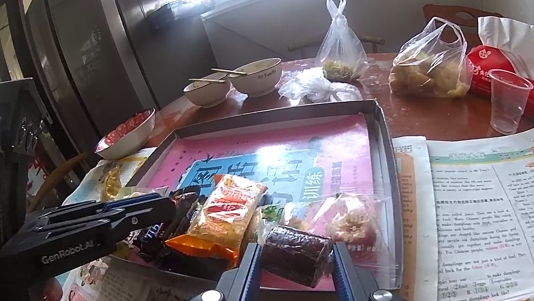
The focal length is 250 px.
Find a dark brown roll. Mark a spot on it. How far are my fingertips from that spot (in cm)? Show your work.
Where the fingertips would meet: at (300, 253), depth ≈ 12.9 cm
Dark brown roll: at (296, 254), depth ≈ 10.9 cm
Ahead = object depth - fingertip depth = 10.9 - 12.9 = -2.0 cm
Right of the fingertips ≈ -0.2 cm
Down from the fingertips ≈ -0.5 cm
Straight-line distance = √(ahead² + right² + down²) = √((-2.0)² + (-0.2)² + (-0.5)²) = 2.1 cm
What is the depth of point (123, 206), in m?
0.140
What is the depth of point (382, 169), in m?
0.214
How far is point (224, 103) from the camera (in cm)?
50.4
